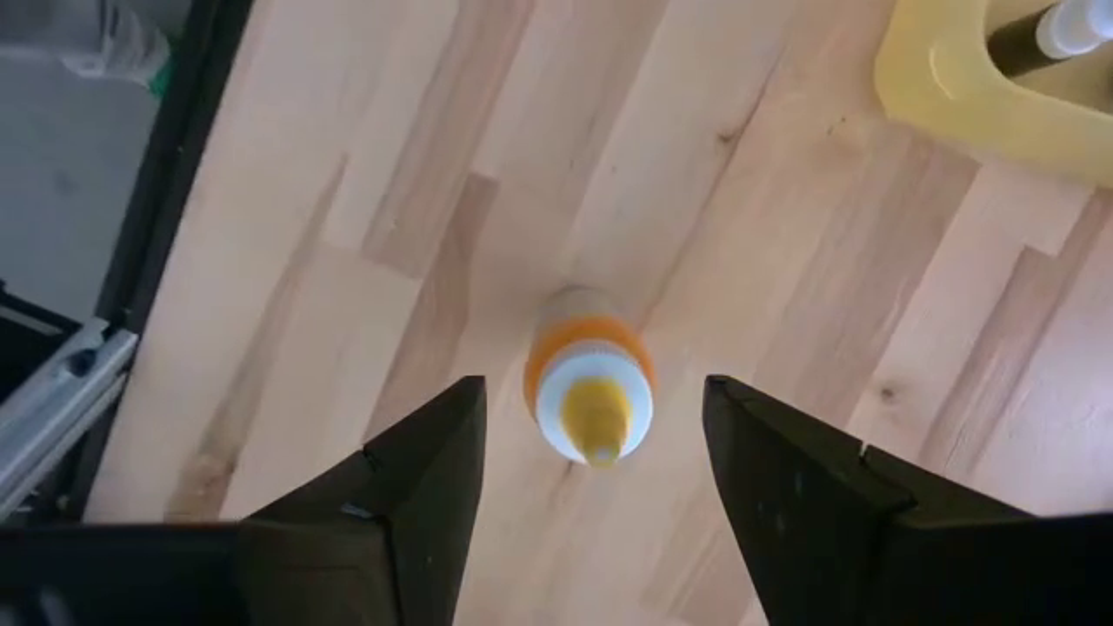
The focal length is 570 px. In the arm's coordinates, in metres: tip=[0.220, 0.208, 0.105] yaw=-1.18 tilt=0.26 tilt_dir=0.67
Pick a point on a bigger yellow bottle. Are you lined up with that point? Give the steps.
Bigger yellow bottle: at (588, 366)
Spot straight below the gripper: (608, 390)
Error right in the picture ≈ -0.005 m
Error up in the picture ≈ 0.004 m
Picture right, in the arm's axes = (cos(yaw), sin(yaw)) = (cos(-1.18), sin(-1.18)) = (0.381, -0.925)
Picture up, in the arm's axes = (-sin(yaw), cos(yaw)) = (0.925, 0.381)
Move = error right · picture right + error up · picture up = -0.005 · (0.381, -0.925) + 0.004 · (0.925, 0.381) = (0.002, 0.006) m
New position = tip + move = (0.220, 0.208) + (0.002, 0.006) = (0.222, 0.214) m
Length of the move = √(0.002² + 0.006²) = 0.006 m
Lined up (within 0.02 m)? 0.006 < 0.02, so yes
